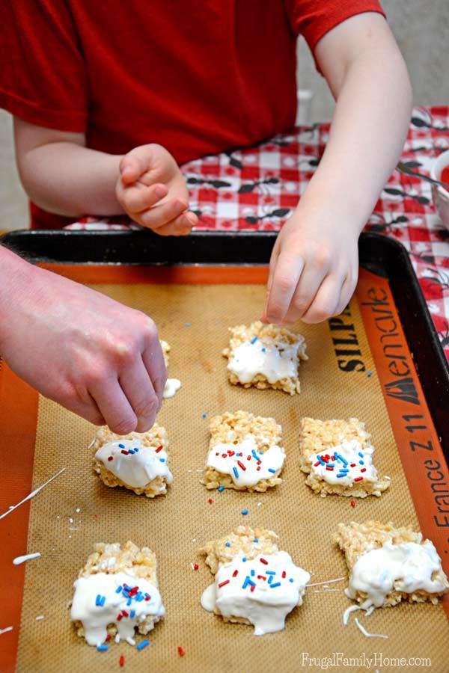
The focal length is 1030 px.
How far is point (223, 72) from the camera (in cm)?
77.7
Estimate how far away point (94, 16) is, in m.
0.72
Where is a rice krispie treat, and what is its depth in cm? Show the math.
Pixel: (252, 579)
Endpoints: (219, 539), (284, 625)
Span in pixels = sqrt((284 - 219)^2 + (625 - 539)^2) = 108 px
True span ≈ 6.3 cm
Depth = focal length * true span / span in pixels = 1030 * 6.3 / 108 = 60.1 cm
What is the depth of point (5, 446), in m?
0.66
